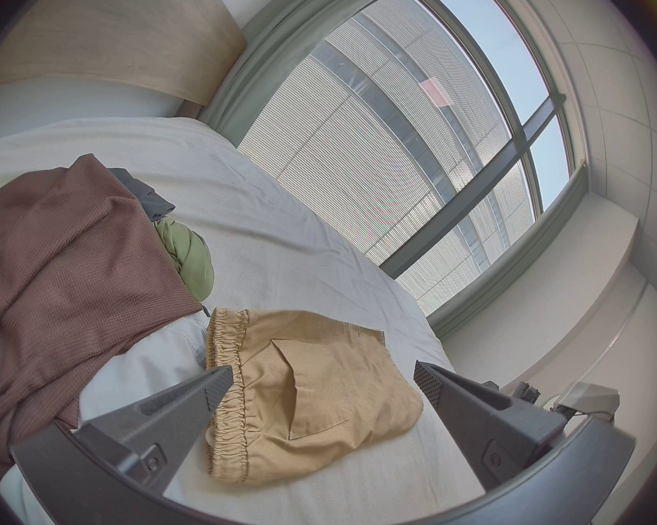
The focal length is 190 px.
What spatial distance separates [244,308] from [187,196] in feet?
0.878

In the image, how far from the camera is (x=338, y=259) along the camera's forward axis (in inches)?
29.96

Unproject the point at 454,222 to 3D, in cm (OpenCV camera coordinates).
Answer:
(91.3, -29.2, 126.4)

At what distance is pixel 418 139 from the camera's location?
3.444ft

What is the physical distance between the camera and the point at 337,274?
642 mm

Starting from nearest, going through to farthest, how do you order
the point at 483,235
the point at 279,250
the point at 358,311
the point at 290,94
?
the point at 279,250 → the point at 358,311 → the point at 290,94 → the point at 483,235

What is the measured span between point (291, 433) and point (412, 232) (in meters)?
1.463

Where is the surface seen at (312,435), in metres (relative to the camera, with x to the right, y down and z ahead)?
(-0.016, 0.188, 0.166)

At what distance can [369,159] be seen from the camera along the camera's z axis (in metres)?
1.086

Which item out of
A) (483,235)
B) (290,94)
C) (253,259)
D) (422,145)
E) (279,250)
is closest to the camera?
(253,259)

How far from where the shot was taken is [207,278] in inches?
8.84

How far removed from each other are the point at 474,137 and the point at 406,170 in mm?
623

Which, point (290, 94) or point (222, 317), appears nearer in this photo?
point (222, 317)

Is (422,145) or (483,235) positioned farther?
(483,235)

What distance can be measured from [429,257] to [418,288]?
11.44 inches

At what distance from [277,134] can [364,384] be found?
3.859 feet

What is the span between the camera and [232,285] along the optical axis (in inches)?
11.29

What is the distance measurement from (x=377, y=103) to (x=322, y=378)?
130.9 centimetres

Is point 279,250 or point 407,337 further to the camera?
point 407,337

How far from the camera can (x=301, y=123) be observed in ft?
3.072

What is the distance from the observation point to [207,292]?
224 millimetres

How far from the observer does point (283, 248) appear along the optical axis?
1.600 feet

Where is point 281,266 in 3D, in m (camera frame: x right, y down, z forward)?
(-0.104, 0.009, 0.427)
